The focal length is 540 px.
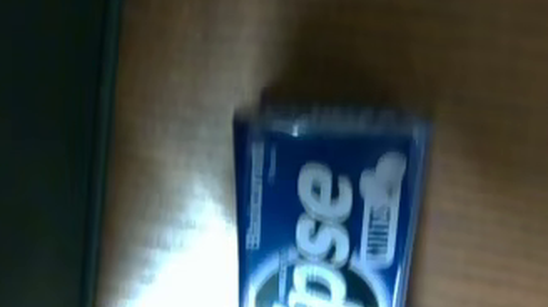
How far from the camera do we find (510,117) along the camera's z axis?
119mm

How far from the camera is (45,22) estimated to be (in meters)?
0.104

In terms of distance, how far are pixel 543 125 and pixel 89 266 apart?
114 millimetres

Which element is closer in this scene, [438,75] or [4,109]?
[4,109]

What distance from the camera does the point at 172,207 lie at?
13.5cm

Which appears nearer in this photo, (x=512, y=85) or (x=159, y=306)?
(x=512, y=85)

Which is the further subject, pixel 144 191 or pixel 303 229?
pixel 144 191

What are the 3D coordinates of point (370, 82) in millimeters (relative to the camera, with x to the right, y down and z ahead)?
(22, -16, 122)

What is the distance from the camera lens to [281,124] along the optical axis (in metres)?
0.103

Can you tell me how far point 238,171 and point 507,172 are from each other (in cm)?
6.3

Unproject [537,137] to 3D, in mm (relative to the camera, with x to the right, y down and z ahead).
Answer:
(61, -4, 119)

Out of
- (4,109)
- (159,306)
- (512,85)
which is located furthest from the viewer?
(159,306)

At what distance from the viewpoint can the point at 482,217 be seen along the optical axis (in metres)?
0.125

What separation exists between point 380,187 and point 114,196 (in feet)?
0.222

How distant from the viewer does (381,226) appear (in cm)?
10.5

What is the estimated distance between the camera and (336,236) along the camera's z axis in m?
0.106

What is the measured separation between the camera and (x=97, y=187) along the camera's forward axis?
134mm

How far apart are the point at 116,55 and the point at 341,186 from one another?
0.202 ft

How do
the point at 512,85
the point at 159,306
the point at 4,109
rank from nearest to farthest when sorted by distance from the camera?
the point at 4,109
the point at 512,85
the point at 159,306

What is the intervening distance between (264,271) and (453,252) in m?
0.049

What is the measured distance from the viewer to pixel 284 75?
12.4cm

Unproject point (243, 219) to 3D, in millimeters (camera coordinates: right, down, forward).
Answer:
(-6, 13, 108)

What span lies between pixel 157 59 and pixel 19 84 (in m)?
0.035
